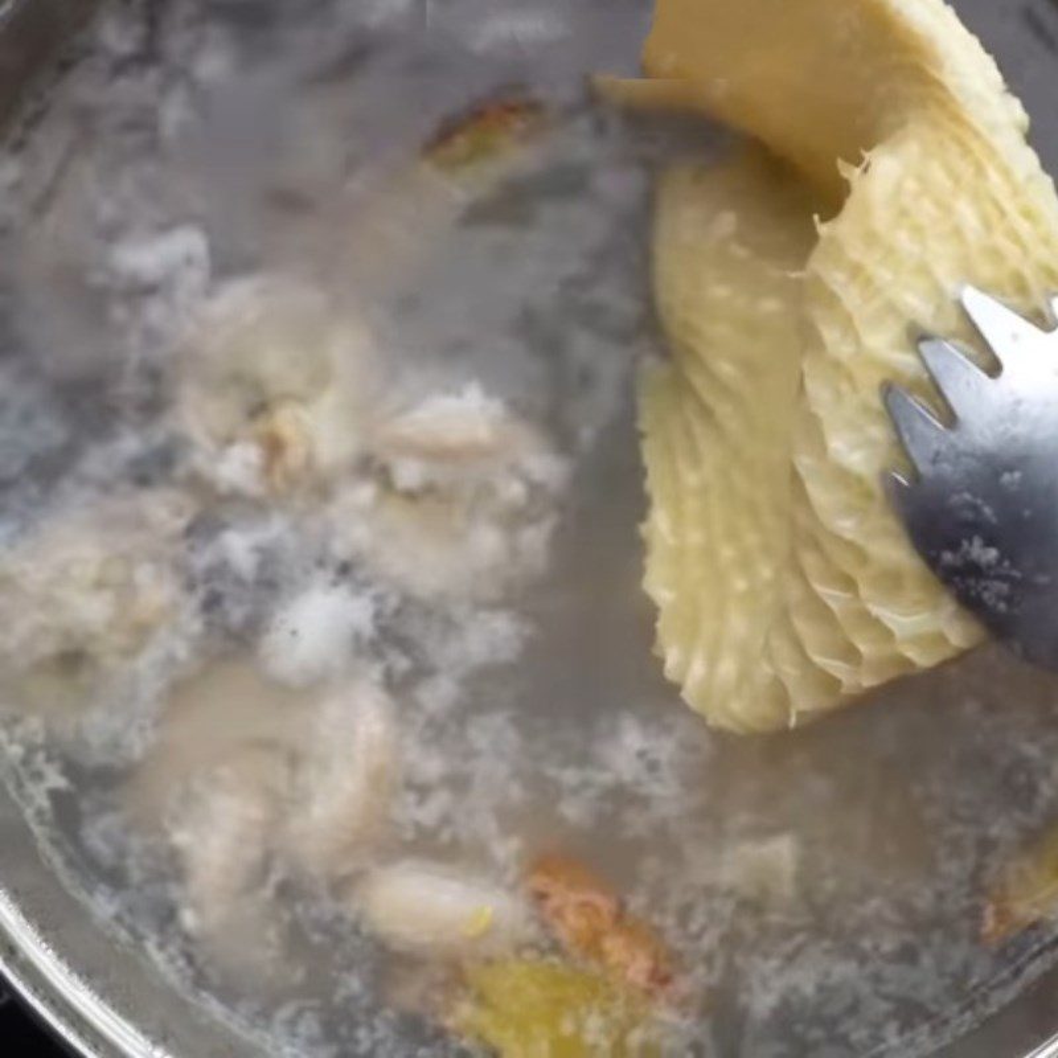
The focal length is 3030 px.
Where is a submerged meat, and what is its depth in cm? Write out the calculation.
Pixel: (454, 499)
Endpoints: (353, 549), (549, 448)
Apparent size = sqrt((549 - 353)^2 + (549 - 448)^2) = 220 px
True size: about 4.2 cm
Distance from the camera = focal length * true size / apparent size = 3030 * 4.2 / 220 = 57.8 cm
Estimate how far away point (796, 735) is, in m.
0.577
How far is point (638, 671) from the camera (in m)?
0.581
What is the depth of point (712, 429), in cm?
56.6
